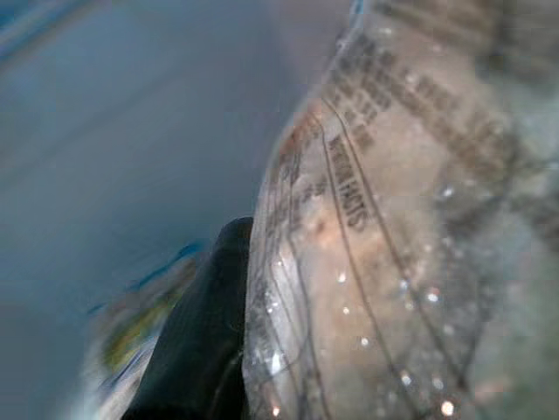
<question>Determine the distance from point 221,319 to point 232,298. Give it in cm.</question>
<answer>0.4 cm.</answer>
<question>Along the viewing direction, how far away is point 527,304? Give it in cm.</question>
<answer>6.6 cm.</answer>
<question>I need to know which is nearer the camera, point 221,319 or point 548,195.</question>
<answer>Point 221,319.</answer>
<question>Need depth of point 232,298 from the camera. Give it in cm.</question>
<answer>6.1 cm.</answer>
